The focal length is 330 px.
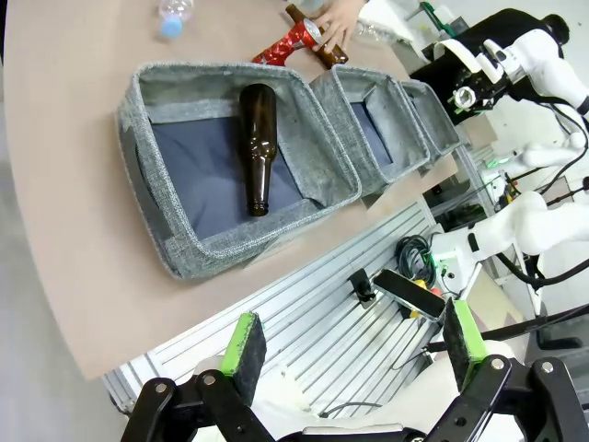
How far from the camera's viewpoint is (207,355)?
0.46 metres

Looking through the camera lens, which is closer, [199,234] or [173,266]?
[173,266]

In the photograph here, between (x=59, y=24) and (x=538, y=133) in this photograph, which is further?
(x=538, y=133)

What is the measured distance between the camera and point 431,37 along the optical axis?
1.99 meters

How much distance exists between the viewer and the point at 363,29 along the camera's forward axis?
34.14 inches

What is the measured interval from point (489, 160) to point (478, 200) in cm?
44.1

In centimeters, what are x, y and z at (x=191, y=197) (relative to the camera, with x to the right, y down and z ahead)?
(-12.2, -3.4, 38.0)

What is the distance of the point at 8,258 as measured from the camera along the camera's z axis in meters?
0.81

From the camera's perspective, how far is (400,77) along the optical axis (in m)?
1.03

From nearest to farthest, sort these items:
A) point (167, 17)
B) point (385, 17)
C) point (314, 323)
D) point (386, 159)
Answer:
point (167, 17), point (314, 323), point (386, 159), point (385, 17)

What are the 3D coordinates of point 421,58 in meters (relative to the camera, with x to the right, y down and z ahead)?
(0.770, -1.020, 1.749)

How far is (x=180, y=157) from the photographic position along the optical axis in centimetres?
38.7

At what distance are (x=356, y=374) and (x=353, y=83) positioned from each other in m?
0.61

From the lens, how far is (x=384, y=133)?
74.0 cm

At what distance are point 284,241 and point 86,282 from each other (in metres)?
0.23

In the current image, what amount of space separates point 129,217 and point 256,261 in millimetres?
164

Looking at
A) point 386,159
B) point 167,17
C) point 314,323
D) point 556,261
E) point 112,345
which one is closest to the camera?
point 112,345

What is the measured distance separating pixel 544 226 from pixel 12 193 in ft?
5.46

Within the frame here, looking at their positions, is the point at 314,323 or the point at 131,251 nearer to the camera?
the point at 131,251

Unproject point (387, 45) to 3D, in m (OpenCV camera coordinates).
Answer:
(0.345, -0.672, 1.083)

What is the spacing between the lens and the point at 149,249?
1.106 ft

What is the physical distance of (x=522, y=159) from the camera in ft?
5.27

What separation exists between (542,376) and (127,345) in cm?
33.1
